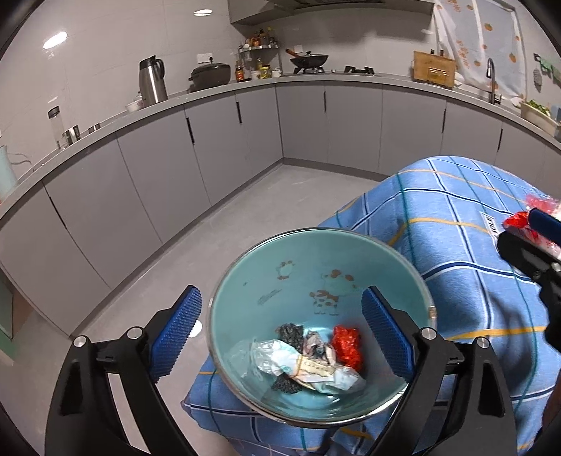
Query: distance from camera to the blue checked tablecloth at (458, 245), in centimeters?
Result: 19.3cm
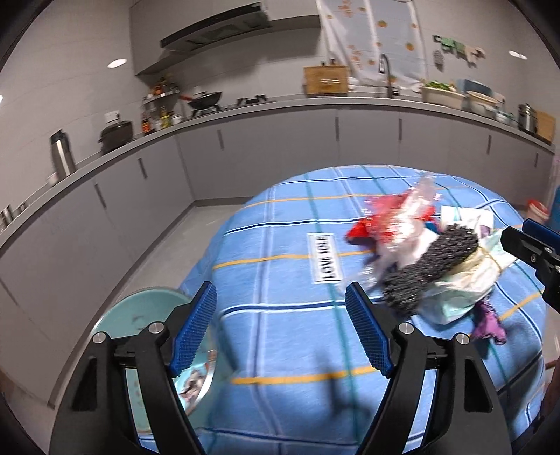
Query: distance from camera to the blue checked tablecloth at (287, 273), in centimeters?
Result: 25.7cm
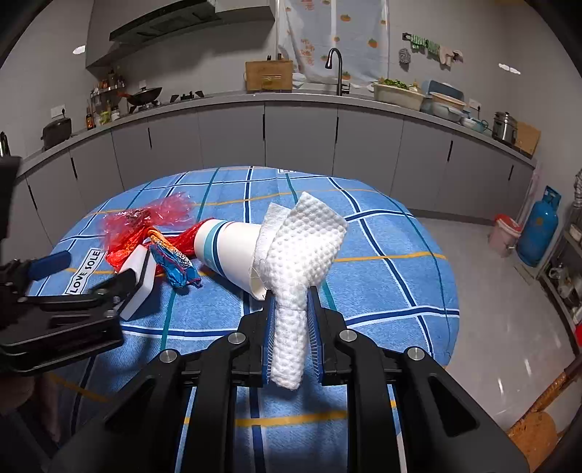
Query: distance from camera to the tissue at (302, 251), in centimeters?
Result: 12.3cm
